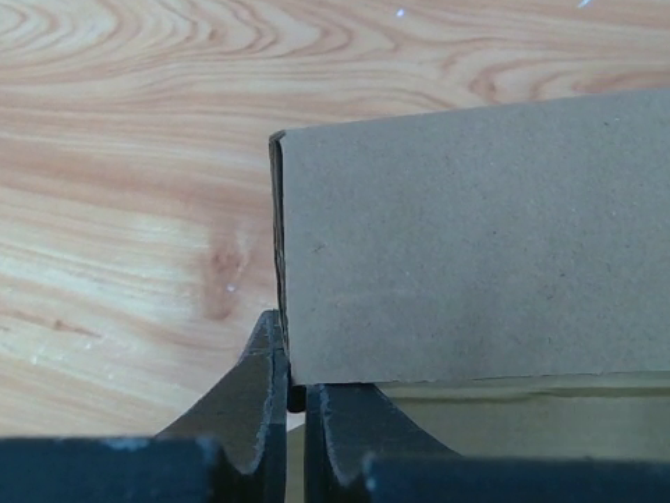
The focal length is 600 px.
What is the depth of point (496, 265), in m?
0.099
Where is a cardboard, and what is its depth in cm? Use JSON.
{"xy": [630, 231], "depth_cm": 9.6}
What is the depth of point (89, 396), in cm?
21.9
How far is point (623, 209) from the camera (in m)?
0.097
